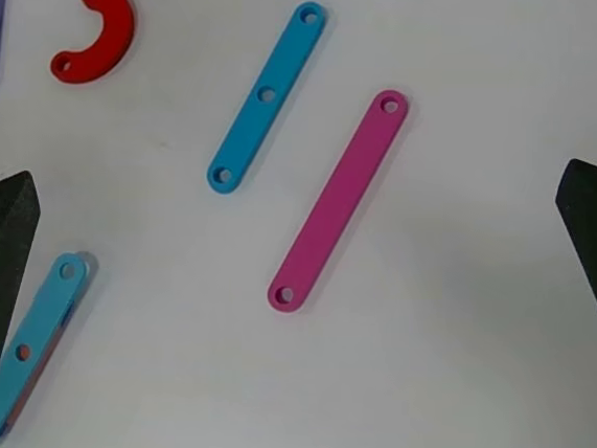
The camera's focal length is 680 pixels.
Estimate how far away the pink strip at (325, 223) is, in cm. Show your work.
True span ≈ 13.1 cm
Edges: (278, 310), (397, 92)
Span in the image = sqrt((397 - 278)^2 + (310 - 92)^2) = 248 px
Distance = focal length * true span / span in the image = 680 * 13.1 / 248 = 35.9 cm
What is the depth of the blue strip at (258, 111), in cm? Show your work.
True span ≈ 12.1 cm
Edges: (215, 191), (318, 4)
Span in the image = sqrt((318 - 215)^2 + (191 - 4)^2) = 213 px
Distance = focal length * true span / span in the image = 680 * 12.1 / 213 = 38.6 cm
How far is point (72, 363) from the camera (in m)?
0.375
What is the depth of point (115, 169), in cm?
39.9
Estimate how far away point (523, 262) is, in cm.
32.6
